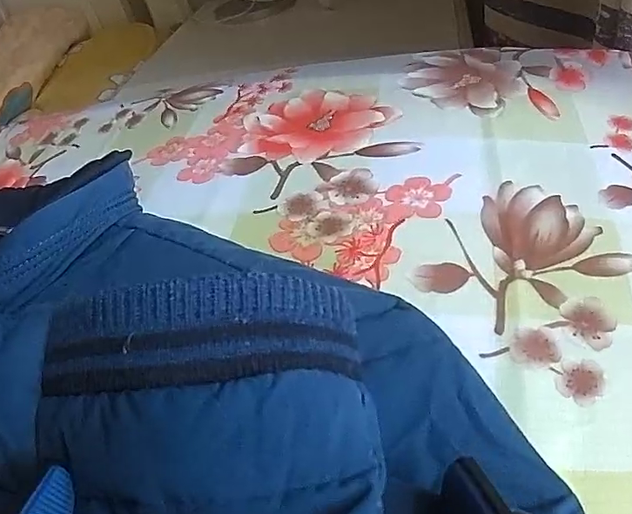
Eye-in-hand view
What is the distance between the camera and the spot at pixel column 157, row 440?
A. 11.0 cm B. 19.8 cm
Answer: A. 11.0 cm
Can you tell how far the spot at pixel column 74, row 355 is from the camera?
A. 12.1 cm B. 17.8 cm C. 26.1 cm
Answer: A. 12.1 cm
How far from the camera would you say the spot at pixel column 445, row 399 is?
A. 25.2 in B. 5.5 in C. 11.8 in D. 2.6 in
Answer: B. 5.5 in
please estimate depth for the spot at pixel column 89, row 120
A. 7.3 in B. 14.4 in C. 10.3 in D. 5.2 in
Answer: B. 14.4 in
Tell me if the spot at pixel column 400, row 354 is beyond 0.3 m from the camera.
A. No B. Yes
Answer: A. No
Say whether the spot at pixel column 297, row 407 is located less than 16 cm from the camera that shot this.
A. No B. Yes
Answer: B. Yes
